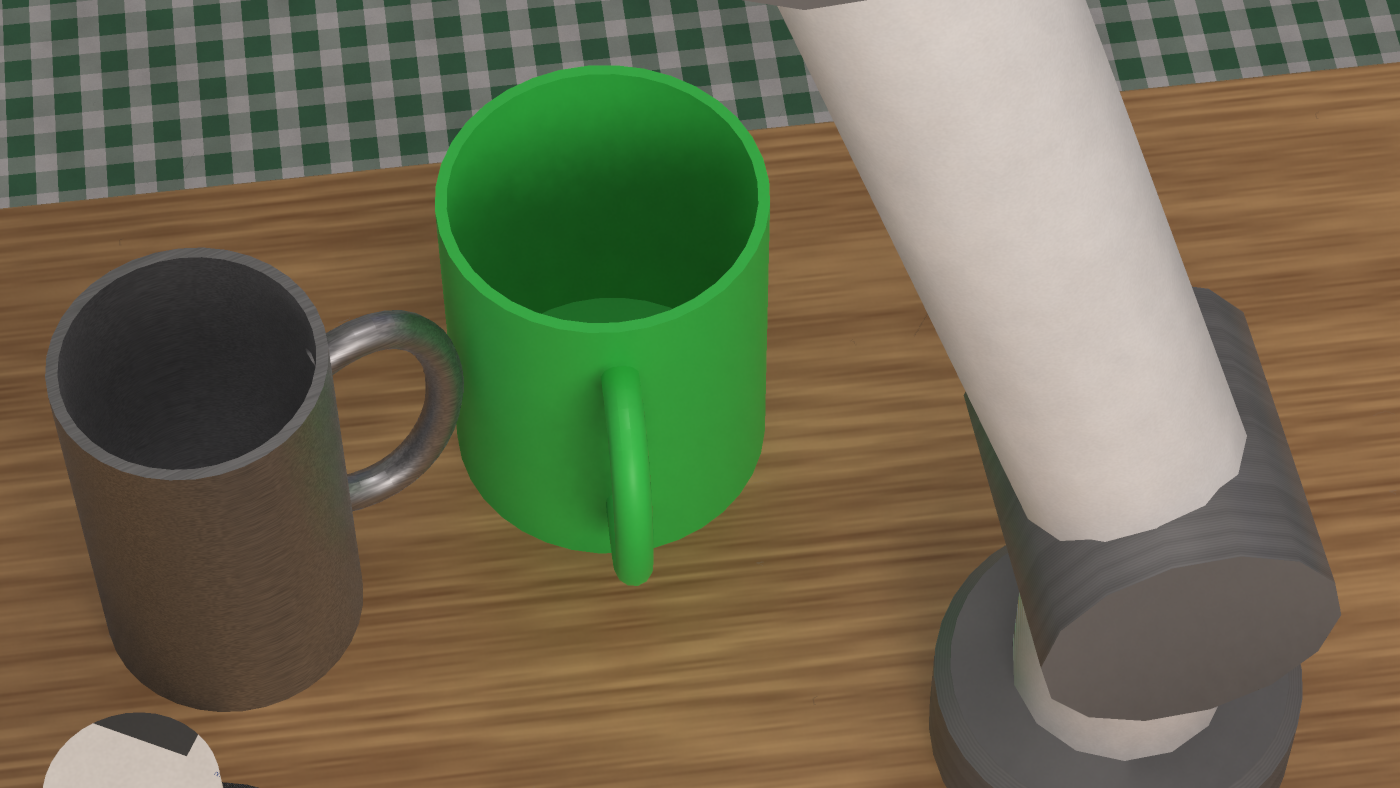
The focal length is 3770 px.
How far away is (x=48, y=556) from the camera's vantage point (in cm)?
102.5

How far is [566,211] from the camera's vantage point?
3.383ft

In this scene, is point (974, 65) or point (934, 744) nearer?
point (974, 65)

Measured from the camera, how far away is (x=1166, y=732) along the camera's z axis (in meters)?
0.941

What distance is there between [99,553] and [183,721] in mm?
63

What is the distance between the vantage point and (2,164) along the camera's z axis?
2.104 m

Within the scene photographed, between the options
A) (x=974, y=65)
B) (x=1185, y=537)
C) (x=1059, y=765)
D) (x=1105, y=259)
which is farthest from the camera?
(x=1059, y=765)

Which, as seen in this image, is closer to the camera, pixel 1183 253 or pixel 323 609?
pixel 323 609

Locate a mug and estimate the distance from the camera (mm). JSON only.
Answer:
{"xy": [252, 528], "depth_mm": 928}

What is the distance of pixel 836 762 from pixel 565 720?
0.072 metres

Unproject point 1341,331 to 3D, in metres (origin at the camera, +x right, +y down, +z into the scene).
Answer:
(0.181, -0.018, 1.066)

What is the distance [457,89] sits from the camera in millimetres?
2134

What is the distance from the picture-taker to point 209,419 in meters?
1.001

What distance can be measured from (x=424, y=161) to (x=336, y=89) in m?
0.073

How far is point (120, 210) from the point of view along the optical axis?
1091 mm

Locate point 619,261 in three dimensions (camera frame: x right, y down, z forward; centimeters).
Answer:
(-2.3, -3.7, 105.3)

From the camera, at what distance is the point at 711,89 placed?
2133 mm

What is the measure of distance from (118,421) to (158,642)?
0.058m
